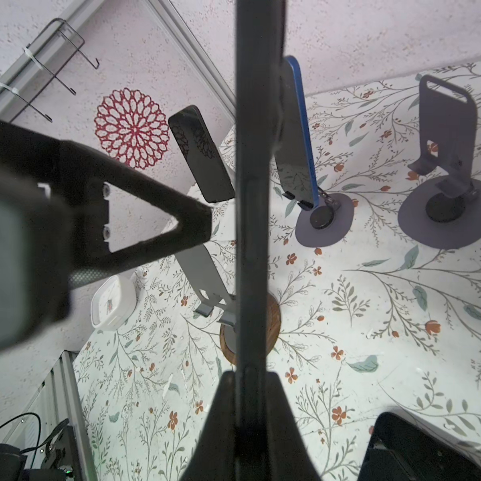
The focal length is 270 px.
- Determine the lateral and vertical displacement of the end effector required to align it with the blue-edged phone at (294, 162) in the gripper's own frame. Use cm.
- Go 4.6 centimeters to the right and 2.3 centimeters up.
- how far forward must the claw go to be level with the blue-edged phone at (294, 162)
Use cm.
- About 23.3 centimeters along the axis.
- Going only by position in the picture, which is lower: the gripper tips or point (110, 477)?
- Point (110, 477) is lower in the picture.
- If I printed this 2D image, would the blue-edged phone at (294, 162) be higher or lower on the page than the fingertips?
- The blue-edged phone at (294, 162) is higher in the 2D image.
